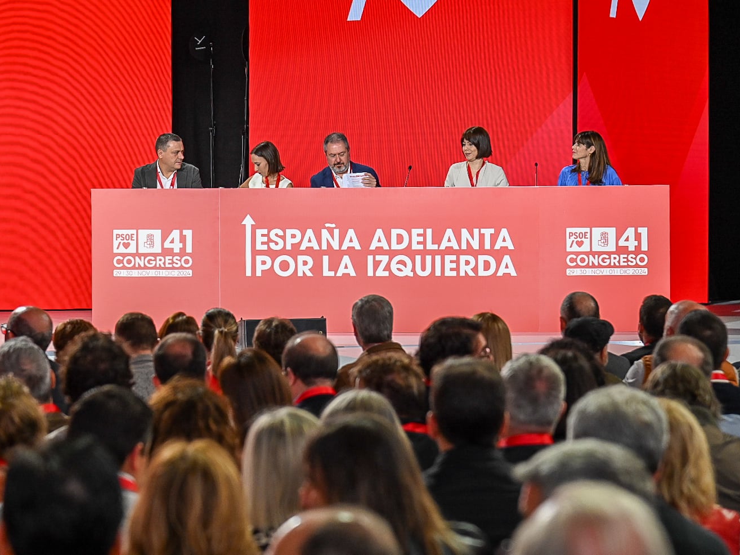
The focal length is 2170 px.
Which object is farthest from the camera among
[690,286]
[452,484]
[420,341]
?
[690,286]

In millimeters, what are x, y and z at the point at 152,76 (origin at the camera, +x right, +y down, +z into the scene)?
(-2277, -2109, 22776)

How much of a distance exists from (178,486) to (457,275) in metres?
12.5

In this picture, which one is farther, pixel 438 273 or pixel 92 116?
pixel 92 116

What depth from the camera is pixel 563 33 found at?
74.4ft

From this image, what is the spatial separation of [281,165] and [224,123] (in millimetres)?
5140

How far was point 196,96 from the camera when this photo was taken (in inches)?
906

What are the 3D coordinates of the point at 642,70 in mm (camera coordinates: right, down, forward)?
(2757, -2099, 21981)

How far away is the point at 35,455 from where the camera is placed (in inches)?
134

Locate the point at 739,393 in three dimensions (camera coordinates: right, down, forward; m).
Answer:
(1.35, 0.42, 7.93)

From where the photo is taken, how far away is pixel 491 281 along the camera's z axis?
16165 millimetres

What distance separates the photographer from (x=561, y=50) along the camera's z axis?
22.7 metres

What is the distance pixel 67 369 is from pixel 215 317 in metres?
3.36

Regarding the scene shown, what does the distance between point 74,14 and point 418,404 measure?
1659 centimetres

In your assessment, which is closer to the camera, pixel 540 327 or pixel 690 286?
pixel 540 327

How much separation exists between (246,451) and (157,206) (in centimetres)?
1120

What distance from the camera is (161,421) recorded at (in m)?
5.68

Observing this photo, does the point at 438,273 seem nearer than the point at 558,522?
No

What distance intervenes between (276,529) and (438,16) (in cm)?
1826

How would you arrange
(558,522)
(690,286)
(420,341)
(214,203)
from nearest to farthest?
(558,522), (420,341), (214,203), (690,286)

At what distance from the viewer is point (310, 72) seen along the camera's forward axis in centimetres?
2246

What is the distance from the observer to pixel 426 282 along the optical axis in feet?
52.9

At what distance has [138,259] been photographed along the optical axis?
16.0 m
